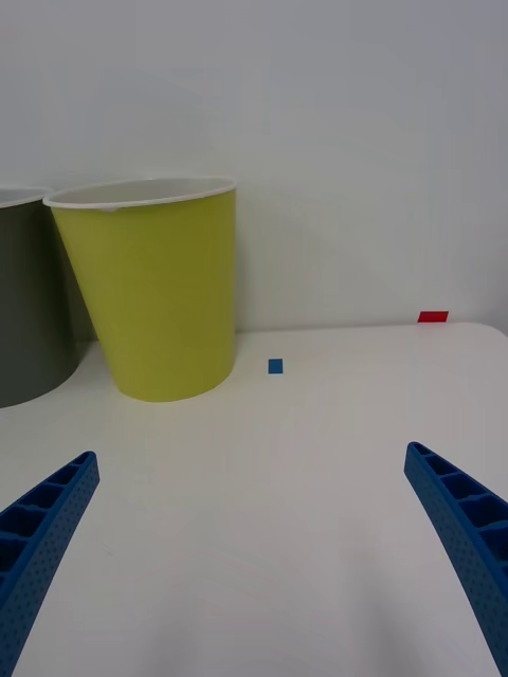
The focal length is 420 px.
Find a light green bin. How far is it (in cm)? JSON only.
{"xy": [160, 286], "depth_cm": 41.1}
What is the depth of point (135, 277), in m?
0.402
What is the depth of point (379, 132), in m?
0.518
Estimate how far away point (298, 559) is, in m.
0.304
